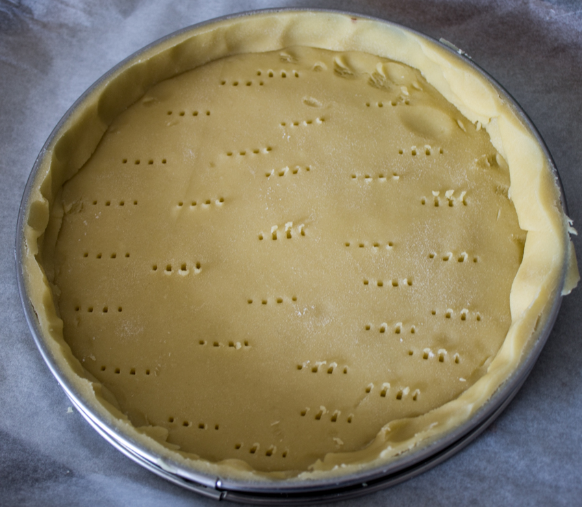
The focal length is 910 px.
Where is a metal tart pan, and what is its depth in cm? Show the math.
Pixel: (285, 488)
Endpoints: (18, 283), (507, 402)
Size in the image = √((507 - 18)² + (402 - 283)²) = 503 px
Physical size ≈ 21.7 cm
Distance from the camera = focal length · physical size / size in the image = 910 · 21.7 / 503 = 39.3 cm
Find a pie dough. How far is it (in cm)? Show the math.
Pixel: (296, 246)
Endpoints: (29, 267), (567, 226)
Size in the image = √((567 - 29)² + (267 - 226)²) = 540 px
Physical size ≈ 25.8 cm
Distance from the camera = focal length · physical size / size in the image = 910 · 25.8 / 540 = 43.5 cm
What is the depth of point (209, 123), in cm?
47.3
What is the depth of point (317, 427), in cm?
39.9
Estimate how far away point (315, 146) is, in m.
0.46
